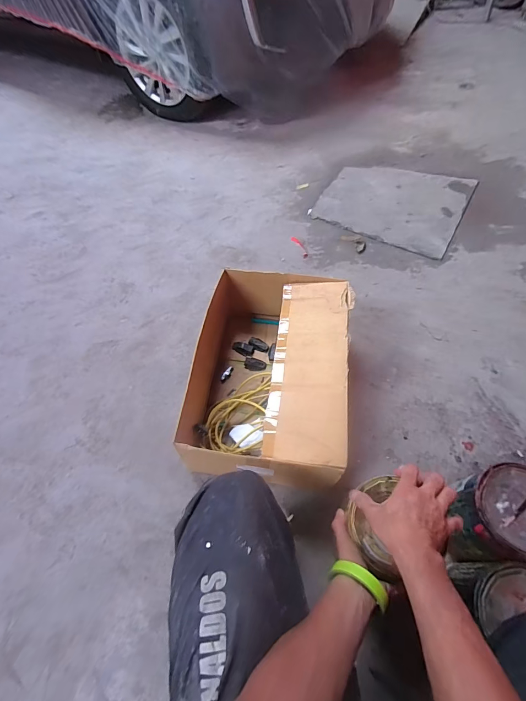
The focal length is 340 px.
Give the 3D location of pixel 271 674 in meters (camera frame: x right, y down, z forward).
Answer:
(0.009, 0.336, 0.332)

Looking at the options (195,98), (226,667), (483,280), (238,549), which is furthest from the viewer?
(195,98)

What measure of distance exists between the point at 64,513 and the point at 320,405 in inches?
24.64

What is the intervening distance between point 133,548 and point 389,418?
693 mm

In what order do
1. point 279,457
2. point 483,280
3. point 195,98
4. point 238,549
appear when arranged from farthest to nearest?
point 195,98 → point 483,280 → point 279,457 → point 238,549

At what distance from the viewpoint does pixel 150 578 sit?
0.669 m

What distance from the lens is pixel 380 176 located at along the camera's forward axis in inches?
57.16

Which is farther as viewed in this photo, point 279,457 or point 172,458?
point 172,458

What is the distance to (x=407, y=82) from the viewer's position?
6.016 ft

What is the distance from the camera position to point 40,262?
1.138 m

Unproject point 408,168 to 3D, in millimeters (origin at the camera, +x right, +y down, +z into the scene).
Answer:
(616, -765, 1471)

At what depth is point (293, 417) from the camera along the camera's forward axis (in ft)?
2.304

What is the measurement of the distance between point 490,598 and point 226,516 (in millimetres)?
430

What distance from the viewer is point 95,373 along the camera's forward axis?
3.103 ft

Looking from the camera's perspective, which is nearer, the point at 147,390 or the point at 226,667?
the point at 226,667

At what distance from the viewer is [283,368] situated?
788 mm

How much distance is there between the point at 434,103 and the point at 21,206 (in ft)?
6.111

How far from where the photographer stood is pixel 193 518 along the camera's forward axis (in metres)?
0.474

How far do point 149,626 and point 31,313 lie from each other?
0.925 metres

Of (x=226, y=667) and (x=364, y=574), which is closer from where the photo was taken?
(x=226, y=667)

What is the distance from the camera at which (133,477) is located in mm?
792

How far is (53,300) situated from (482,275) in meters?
1.418

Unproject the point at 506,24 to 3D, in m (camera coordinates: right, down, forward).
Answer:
(1.316, -1.752, 1.927)
